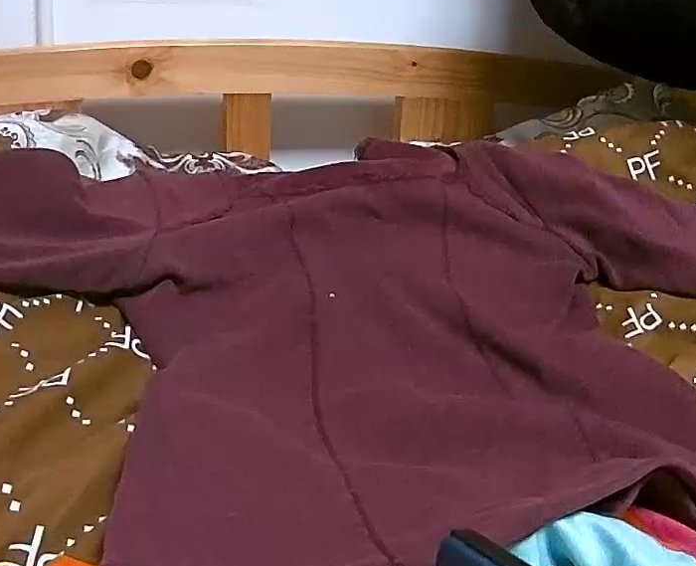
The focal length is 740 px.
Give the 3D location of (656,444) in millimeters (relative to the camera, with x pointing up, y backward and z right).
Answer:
(-82, -370, 171)

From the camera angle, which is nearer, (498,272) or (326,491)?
(326,491)

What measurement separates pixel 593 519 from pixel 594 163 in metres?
0.454

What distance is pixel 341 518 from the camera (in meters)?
0.315

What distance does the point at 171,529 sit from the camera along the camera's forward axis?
285mm

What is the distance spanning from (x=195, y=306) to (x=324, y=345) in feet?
0.303

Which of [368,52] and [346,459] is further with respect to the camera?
[368,52]

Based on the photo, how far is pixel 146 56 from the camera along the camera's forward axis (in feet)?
2.221

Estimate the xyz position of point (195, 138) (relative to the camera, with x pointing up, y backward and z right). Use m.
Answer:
(0.149, -0.731, -0.152)

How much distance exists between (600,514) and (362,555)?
0.333ft

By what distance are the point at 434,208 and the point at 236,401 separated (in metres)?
0.272

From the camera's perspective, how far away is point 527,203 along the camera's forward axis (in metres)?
0.630

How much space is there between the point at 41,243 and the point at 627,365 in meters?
0.401

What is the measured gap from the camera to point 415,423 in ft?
1.331

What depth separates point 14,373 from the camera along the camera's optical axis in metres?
0.385

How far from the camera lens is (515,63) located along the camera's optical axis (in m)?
0.810

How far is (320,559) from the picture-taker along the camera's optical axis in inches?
11.13

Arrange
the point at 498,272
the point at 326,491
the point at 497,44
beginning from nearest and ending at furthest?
the point at 326,491, the point at 498,272, the point at 497,44

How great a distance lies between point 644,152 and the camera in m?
0.647

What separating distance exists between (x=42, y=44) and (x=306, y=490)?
586mm

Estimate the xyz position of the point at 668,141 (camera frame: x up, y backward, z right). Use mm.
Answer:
(136, -643, 307)

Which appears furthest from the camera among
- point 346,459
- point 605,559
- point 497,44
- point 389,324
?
point 497,44

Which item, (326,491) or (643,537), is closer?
(643,537)
